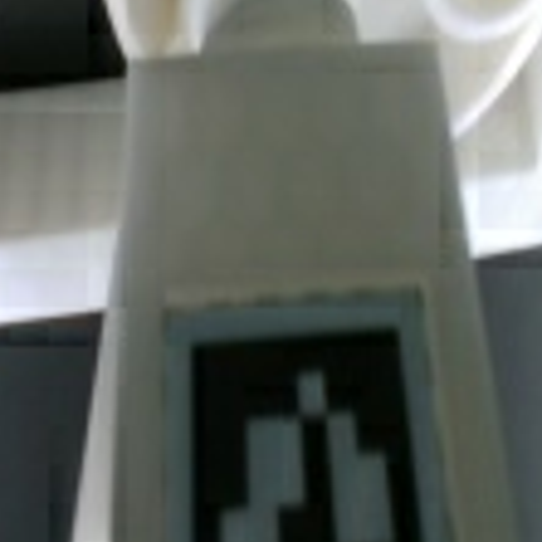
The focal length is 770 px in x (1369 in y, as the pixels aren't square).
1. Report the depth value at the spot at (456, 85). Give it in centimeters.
18.7 centimetres
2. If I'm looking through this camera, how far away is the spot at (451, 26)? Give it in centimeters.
17.2 centimetres
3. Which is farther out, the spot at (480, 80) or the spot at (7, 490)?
The spot at (7, 490)
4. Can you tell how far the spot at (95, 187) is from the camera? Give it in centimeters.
20.0 centimetres
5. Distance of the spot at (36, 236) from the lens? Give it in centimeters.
19.7 centimetres
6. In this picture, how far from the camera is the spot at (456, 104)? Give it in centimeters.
18.7 centimetres
